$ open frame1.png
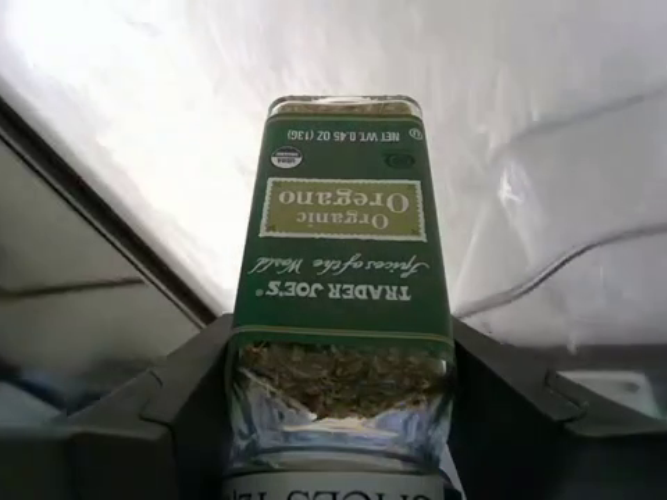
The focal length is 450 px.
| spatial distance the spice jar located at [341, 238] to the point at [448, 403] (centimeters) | 3.8 |
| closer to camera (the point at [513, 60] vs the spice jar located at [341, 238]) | spice jar located at [341, 238] |
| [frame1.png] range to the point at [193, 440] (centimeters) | 6.9 |
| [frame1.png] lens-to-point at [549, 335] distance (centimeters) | 30.2 |
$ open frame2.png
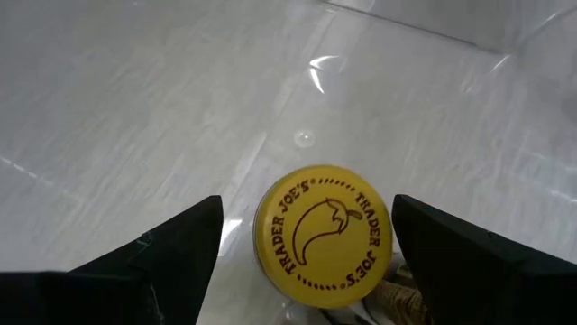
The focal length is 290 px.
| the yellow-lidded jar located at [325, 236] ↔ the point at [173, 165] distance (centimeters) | 15.3 |
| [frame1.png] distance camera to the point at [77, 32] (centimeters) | 23.1 |
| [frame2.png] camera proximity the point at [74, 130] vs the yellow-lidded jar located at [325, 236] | yellow-lidded jar located at [325, 236] |
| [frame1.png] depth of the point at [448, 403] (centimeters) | 8.2 |
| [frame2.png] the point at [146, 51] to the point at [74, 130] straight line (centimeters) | 8.4 |
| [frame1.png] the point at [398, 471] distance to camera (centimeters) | 7.6 |
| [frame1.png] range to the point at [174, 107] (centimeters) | 25.0 |
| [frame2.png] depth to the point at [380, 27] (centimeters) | 26.4 |
